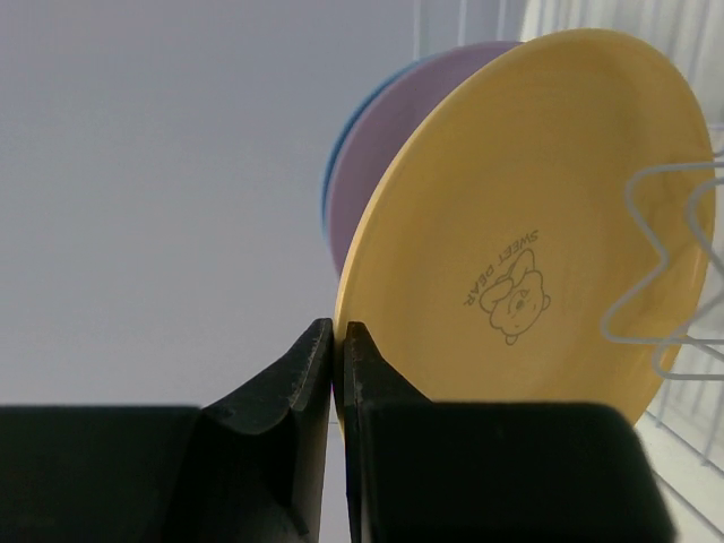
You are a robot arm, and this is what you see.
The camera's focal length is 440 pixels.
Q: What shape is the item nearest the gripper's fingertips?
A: It is a round, shallow disc seen at an angle, so it looks oval.
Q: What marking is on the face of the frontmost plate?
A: It has a simple line drawing of a bear with the words "SWEET BEAR" beside it.
Q: How much distance separates the camera from the yellow plate seen at (532, 216)? (in cm)
A: 18.9 centimetres
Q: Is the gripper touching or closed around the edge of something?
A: Yes, it is.
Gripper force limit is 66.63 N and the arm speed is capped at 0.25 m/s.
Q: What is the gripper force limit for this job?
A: 66.63 N
